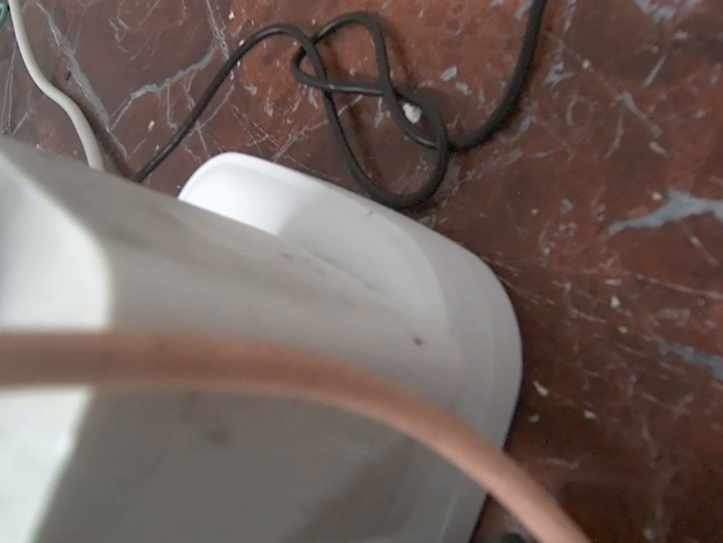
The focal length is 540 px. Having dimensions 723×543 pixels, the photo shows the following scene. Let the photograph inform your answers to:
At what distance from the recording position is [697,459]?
86 millimetres

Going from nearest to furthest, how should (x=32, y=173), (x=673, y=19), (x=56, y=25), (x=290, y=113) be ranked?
(x=32, y=173)
(x=673, y=19)
(x=290, y=113)
(x=56, y=25)

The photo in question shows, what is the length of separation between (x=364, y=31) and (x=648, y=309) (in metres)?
0.103

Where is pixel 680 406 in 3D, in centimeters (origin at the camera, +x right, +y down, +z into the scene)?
(5.3, 2.1, 8.9)

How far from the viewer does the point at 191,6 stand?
22.1cm

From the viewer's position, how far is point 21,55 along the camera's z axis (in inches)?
14.54

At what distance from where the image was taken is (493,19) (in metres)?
0.123

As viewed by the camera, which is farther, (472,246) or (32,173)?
(472,246)

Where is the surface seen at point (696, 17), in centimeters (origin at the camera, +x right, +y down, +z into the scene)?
(6.0, -4.3, 9.4)

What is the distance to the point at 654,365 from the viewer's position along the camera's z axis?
92 mm

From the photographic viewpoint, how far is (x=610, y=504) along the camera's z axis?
94 mm

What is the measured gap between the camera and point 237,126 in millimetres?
186

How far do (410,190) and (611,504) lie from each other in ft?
0.245

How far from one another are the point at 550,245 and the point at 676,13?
0.046m

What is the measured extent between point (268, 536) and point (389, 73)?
0.109 metres

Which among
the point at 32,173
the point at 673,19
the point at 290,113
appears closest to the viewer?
the point at 32,173

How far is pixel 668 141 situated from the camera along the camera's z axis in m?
0.095

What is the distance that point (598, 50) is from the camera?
10.6cm

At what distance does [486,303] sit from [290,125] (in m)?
0.093

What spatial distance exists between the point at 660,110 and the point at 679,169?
1.1 centimetres

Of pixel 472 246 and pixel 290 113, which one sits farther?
pixel 290 113

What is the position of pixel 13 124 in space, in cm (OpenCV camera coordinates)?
(-22.4, -9.0, 35.5)
